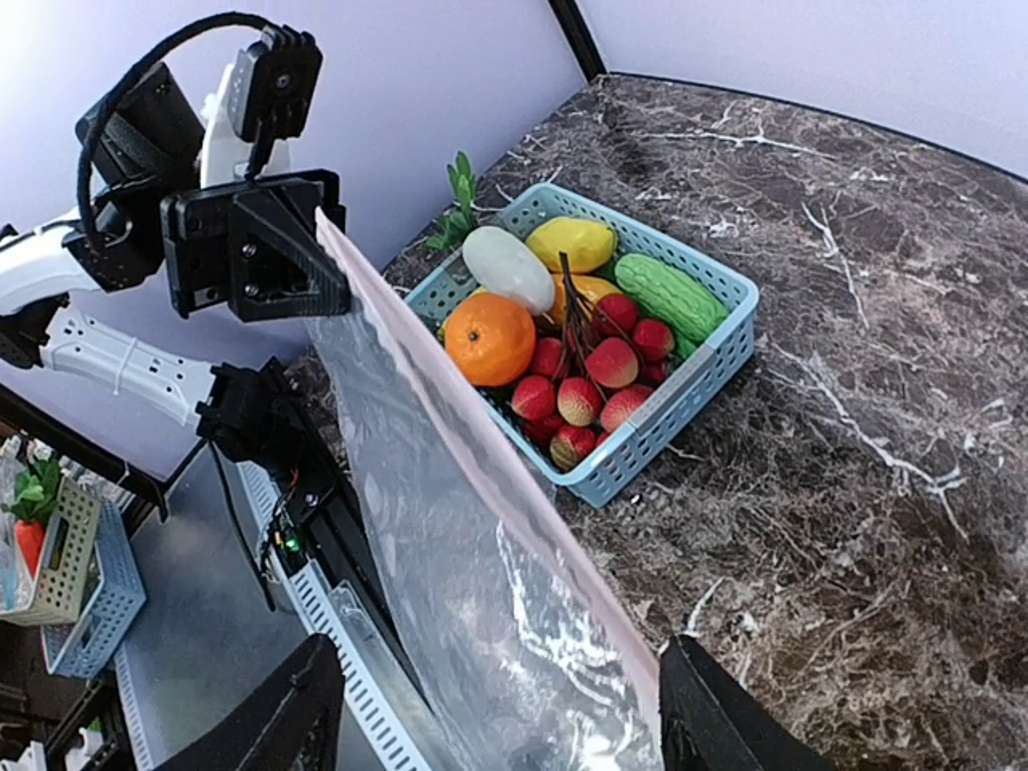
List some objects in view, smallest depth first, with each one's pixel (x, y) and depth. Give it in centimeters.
1. red lychee: [625, 402]; 39.3 cm
2. light blue plastic basket: [675, 403]; 39.8 cm
3. red lychee: [612, 363]; 40.7 cm
4. orange fruit: [490, 338]; 41.1 cm
5. red lychee: [579, 402]; 42.0 cm
6. green cucumber: [665, 293]; 42.7 cm
7. red lychee: [571, 445]; 42.9 cm
8. red lychee: [534, 399]; 42.9 cm
9. red lychee: [652, 338]; 43.3 cm
10. red lychee: [614, 314]; 44.1 cm
11. red lychee: [654, 373]; 44.7 cm
12. red lychee: [548, 360]; 44.8 cm
13. red lychee: [540, 432]; 46.2 cm
14. orange fruit: [595, 289]; 48.8 cm
15. light blue plastic basket: [82, 649]; 56.5 cm
16. beige plastic basket: [66, 554]; 56.7 cm

